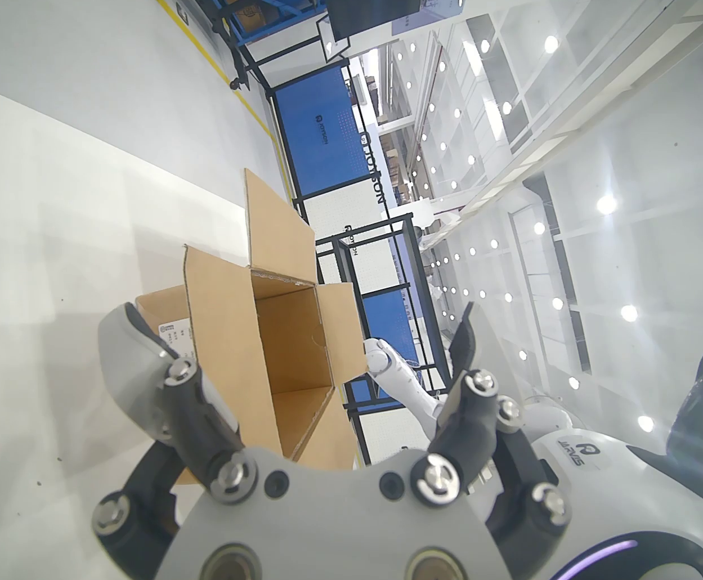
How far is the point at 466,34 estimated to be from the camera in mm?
4003

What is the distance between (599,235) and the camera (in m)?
3.840

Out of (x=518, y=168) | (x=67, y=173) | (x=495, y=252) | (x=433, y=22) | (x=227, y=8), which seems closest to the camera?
(x=67, y=173)

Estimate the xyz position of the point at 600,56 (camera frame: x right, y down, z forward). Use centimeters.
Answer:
(285.9, -266.3, 287.8)

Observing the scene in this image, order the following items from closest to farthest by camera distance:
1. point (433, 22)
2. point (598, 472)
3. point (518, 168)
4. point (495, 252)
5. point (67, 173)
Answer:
1. point (67, 173)
2. point (598, 472)
3. point (433, 22)
4. point (518, 168)
5. point (495, 252)

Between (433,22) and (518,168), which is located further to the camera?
(518,168)

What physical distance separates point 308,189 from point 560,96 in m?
3.515

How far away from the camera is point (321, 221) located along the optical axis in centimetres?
337.8

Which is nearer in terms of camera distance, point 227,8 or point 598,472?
point 598,472

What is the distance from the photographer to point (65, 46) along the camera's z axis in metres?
0.798

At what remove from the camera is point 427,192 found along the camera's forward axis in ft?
19.827

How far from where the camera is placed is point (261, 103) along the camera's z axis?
2958mm

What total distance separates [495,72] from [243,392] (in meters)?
5.718

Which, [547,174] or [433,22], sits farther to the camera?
[547,174]

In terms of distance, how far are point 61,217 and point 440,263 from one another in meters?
6.651

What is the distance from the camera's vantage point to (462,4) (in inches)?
112.69

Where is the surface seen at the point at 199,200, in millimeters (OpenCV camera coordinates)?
(-284, -167, 485)

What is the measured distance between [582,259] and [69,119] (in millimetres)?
5587

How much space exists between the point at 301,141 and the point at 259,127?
2.196 ft

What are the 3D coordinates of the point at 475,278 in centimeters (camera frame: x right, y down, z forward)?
(279.6, -25.8, 618.7)

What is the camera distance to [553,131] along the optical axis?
363.5cm

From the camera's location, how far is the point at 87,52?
35.18 inches

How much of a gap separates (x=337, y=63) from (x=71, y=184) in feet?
13.066
